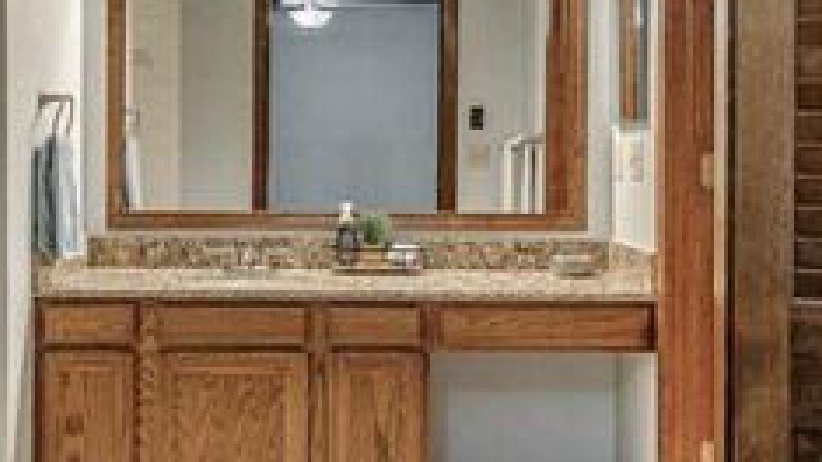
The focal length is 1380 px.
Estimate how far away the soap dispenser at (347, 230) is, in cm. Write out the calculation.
Opposite edges: (348, 200), (347, 269)
Real size ≈ 21.9 cm
Size in the image = √((348 − 347)² + (269 − 200)²) = 69 px
Distance from the camera = focal length × real size / size in the image = 1380 × 21.9 / 69 = 438.0 cm
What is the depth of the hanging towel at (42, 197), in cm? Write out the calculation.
Opposite edges: (46, 138), (45, 256)
Real size ≈ 33.2 cm
Size in the image = √((46 − 45)² + (256 − 138)²) = 118 px
Distance from the camera = focal length × real size / size in the image = 1380 × 33.2 / 118 = 388.3 cm
